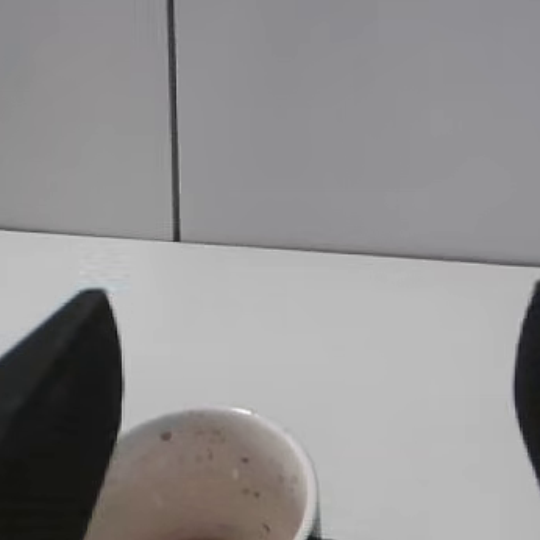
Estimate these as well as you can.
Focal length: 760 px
State whether the mug appears left or right of the gripper. Answer in a sentence.
I'd say left.
In the gripper's frame of reference, is the mug up or down from the jaws' axis, and how much? Tell me briefly.
Estimate: 0.165 meters down.
What distance is the mug from the camera at? Answer in a sentence.
The mug sits about 0.302 meters away.
